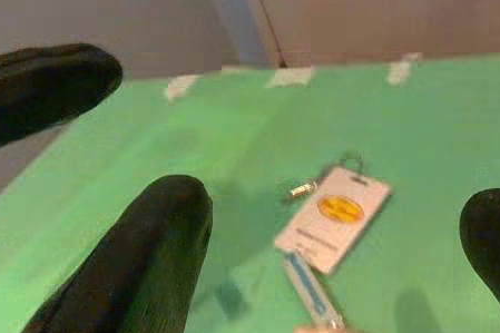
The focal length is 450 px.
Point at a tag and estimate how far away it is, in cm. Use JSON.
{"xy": [334, 216], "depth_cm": 30.8}
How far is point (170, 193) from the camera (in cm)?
9.0
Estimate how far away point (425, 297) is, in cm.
24.8
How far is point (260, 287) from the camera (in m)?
0.28
